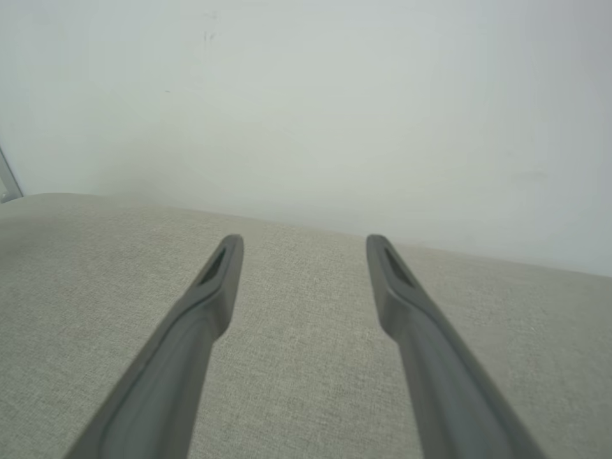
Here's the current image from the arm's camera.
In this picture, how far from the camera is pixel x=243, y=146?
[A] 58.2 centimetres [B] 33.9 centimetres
A
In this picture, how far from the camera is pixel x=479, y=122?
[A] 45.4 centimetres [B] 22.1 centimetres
A
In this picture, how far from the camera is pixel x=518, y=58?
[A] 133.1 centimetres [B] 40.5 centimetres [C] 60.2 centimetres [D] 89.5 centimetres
B
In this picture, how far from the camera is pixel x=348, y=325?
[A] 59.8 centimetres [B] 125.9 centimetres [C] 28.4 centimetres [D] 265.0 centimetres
C
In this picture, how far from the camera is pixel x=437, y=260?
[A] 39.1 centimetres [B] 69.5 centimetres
A
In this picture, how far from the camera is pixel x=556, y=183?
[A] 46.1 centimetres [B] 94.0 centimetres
A
